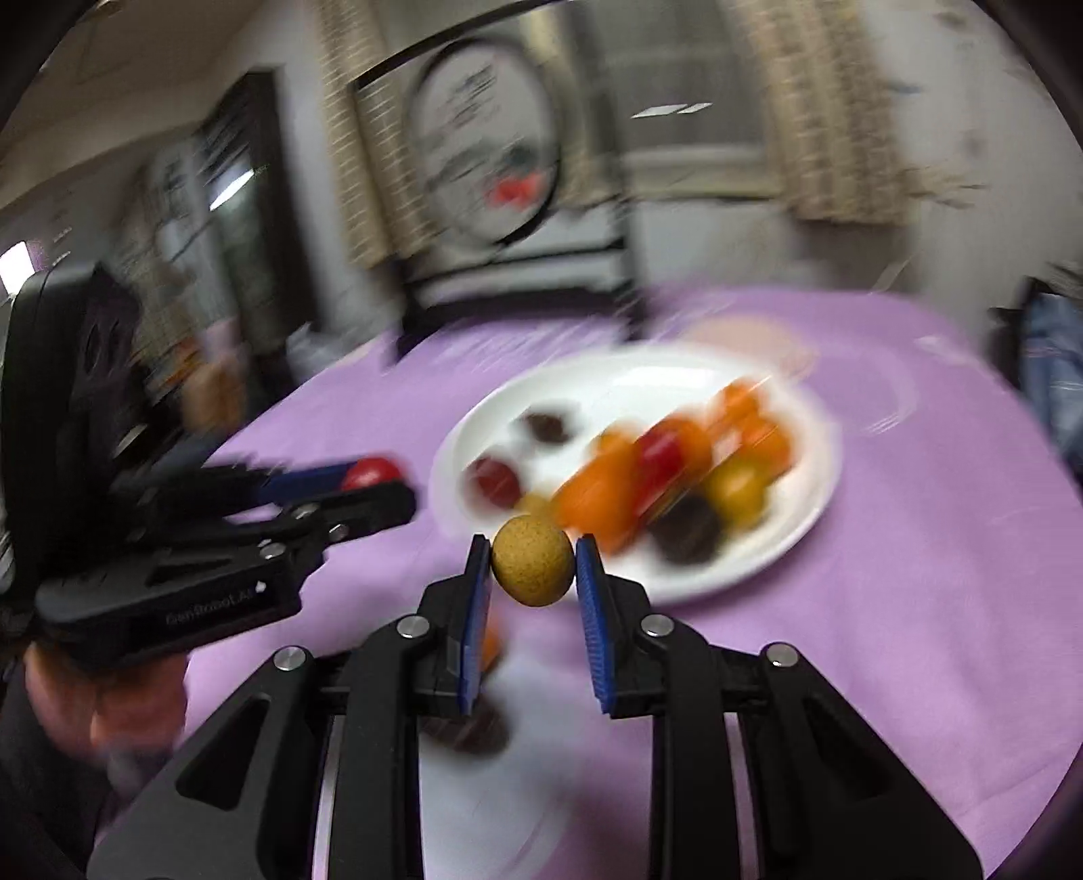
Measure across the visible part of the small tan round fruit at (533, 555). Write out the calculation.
Actual size ≈ 2.8 cm
Edges: (533, 516), (533, 607)
Size in the image = 607 − 516 = 91 px
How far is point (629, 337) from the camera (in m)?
0.437
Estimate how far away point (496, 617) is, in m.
0.203
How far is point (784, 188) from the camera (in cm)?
66.6
